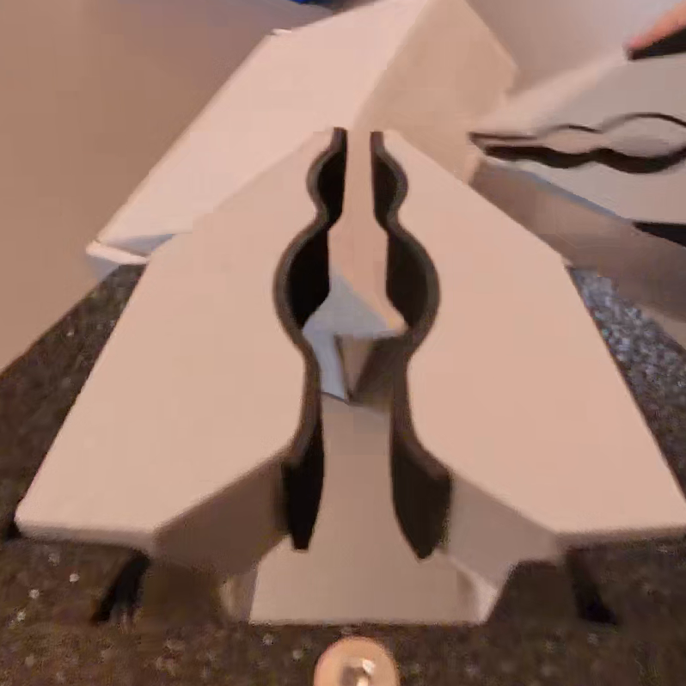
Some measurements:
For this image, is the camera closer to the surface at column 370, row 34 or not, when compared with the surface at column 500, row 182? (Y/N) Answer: Y
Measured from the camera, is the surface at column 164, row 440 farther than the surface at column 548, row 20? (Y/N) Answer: N
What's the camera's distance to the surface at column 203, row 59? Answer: Its depth is about 41 centimeters.
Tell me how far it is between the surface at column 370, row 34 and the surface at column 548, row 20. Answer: I get 20 centimeters.
